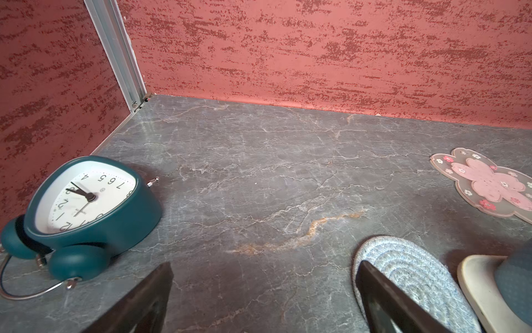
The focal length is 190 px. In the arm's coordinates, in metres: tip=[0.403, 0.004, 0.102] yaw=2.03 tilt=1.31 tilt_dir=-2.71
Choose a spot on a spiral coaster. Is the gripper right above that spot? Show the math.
Spiral coaster: at (416, 272)
Where the gripper would land: (255, 316)
Offset right in the image ≈ 0.161 m
Offset up in the image ≈ 0.034 m
Image right, in the arm's axes = (cos(yaw), sin(yaw)) = (cos(2.03), sin(2.03)) = (-0.443, 0.896)
Image up, in the arm's axes = (-sin(yaw), cos(yaw)) = (-0.896, -0.443)
Move = offset right · image right + offset up · image up = 0.161 · (-0.443, 0.896) + 0.034 · (-0.896, -0.443) = (-0.102, 0.129) m
Goal = tip + move = (0.403, 0.004) + (-0.102, 0.129) = (0.301, 0.133) m
Length of the move = √((-0.102)² + 0.129²) = 0.164 m
Lined up (within 0.02 m)? 0.164 ≥ 0.02, so no
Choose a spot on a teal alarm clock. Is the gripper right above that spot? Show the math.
Teal alarm clock: at (93, 211)
Where the gripper would land: (255, 316)
Offset right in the image ≈ -0.143 m
Offset up in the image ≈ 0.058 m
Image right, in the arm's axes = (cos(yaw), sin(yaw)) = (cos(2.03), sin(2.03)) = (-0.443, 0.896)
Image up, in the arm's axes = (-sin(yaw), cos(yaw)) = (-0.896, -0.443)
Move = offset right · image right + offset up · image up = -0.143 · (-0.443, 0.896) + 0.058 · (-0.896, -0.443) = (0.011, -0.154) m
Goal = tip + move = (0.403, 0.004) + (0.011, -0.154) = (0.414, -0.150) m
Length of the move = √(0.011² + (-0.154)²) = 0.154 m
Lined up (within 0.02 m)? 0.154 ≥ 0.02, so no
